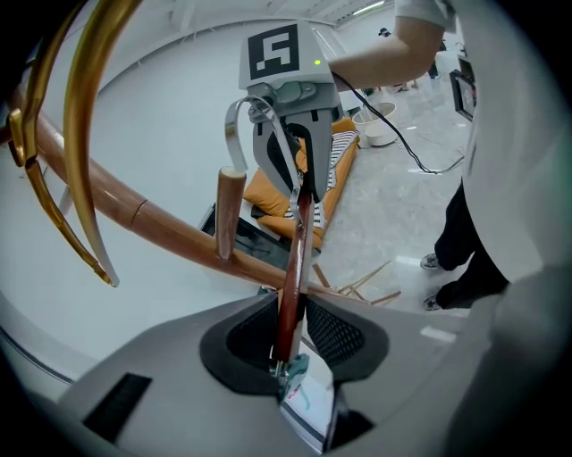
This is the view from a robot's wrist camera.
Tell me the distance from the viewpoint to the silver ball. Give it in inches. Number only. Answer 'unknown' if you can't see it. unknown
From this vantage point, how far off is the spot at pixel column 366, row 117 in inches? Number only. 59.8
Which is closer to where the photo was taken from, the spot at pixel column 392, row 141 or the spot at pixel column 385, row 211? spot at pixel column 385, row 211
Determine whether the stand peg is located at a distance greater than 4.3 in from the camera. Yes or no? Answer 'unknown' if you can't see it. No.
